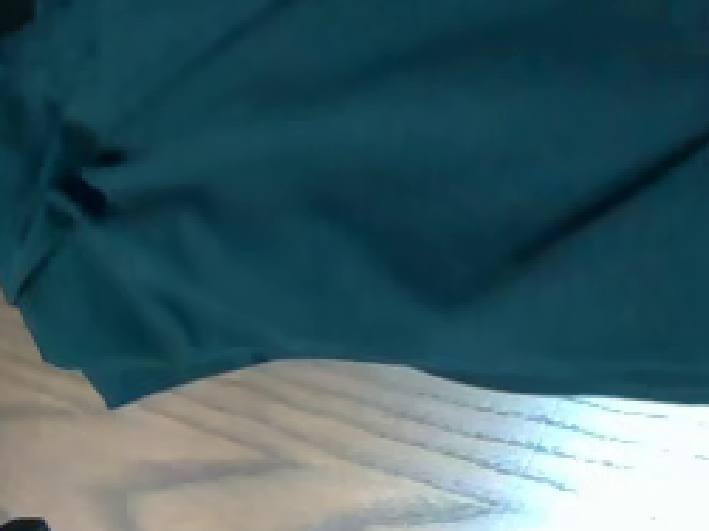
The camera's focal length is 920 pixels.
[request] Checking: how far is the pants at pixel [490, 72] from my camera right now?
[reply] roughly 24.6 cm
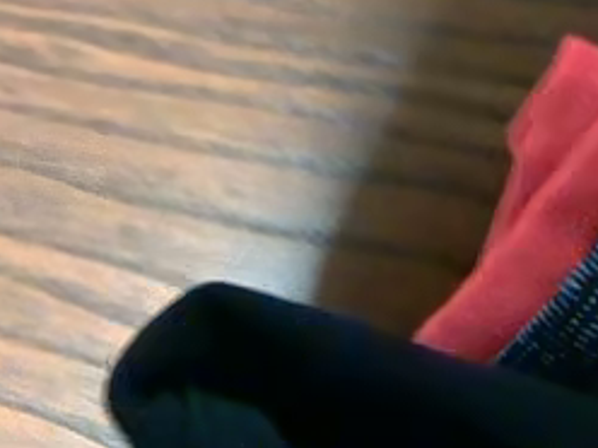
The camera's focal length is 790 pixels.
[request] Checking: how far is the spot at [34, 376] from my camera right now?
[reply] roughly 16.2 cm
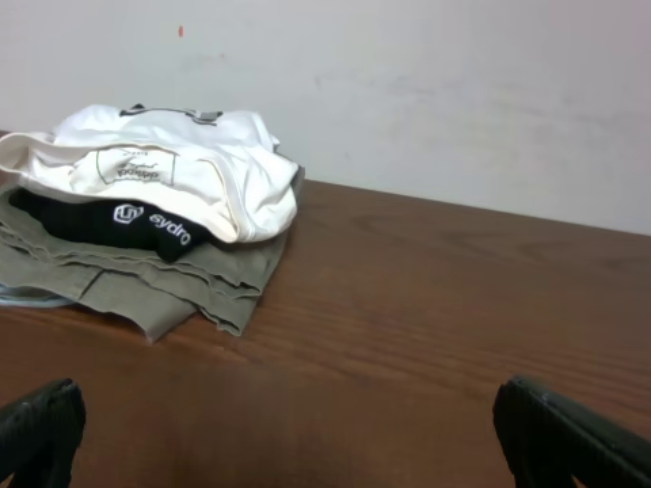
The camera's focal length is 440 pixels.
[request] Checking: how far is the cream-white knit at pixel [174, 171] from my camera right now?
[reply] roughly 33.5 cm
